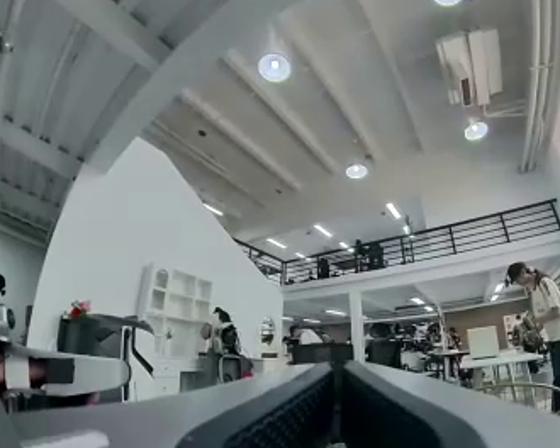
range to the spot at pixel x=433, y=258	4.61 m
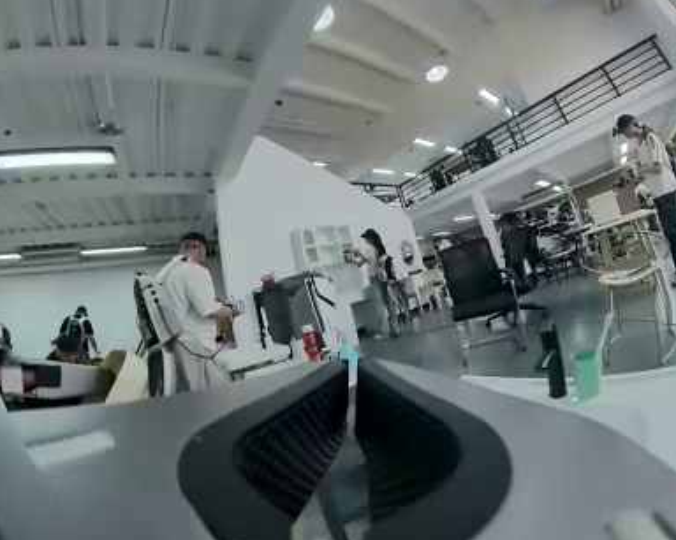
range to the spot at pixel x=516, y=64	3.97 m
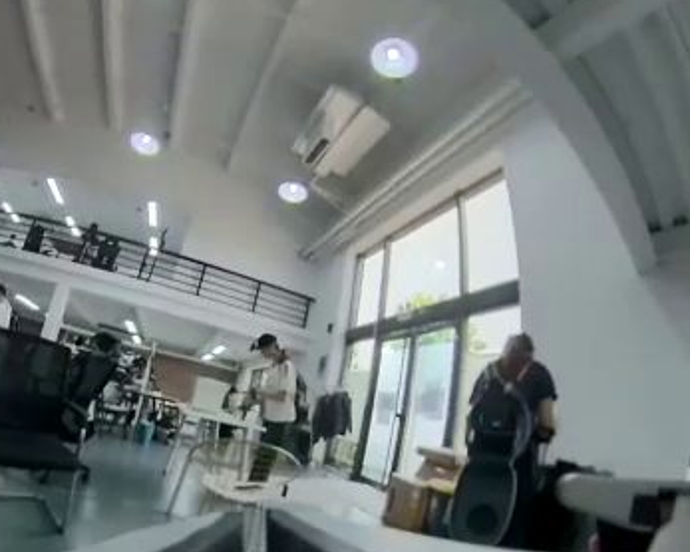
range to the spot at pixel x=293, y=92	4.80 m
